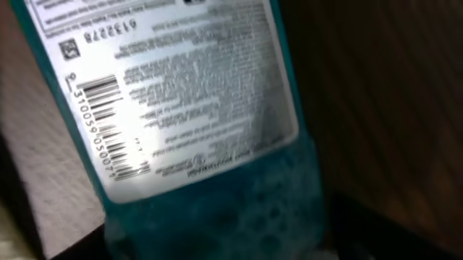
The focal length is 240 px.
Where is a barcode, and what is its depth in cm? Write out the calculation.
Location: (102, 90)
Opposite edges: (95, 79), (132, 176)
Size in pixels = √((132 − 95)² + (176 − 79)²) = 104 px
Real size ≈ 2.8 cm
Distance from the camera = focal length × real size ÷ size in pixels = 240 × 2.8 ÷ 104 = 6.5 cm
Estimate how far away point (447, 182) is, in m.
0.12
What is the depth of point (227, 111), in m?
0.07
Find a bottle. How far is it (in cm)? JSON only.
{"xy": [168, 72], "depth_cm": 6.3}
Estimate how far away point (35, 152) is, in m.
0.09
